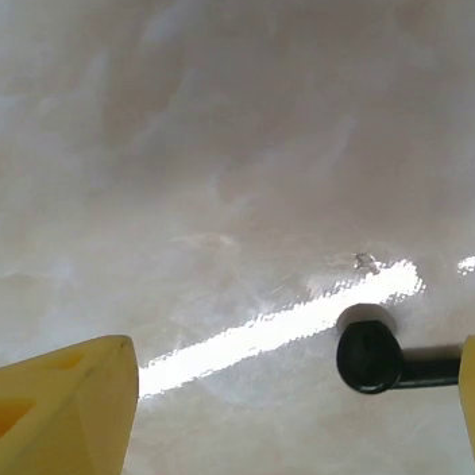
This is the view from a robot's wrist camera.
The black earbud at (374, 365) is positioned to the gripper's right.
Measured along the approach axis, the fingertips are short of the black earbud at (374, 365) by 2 centimeters.
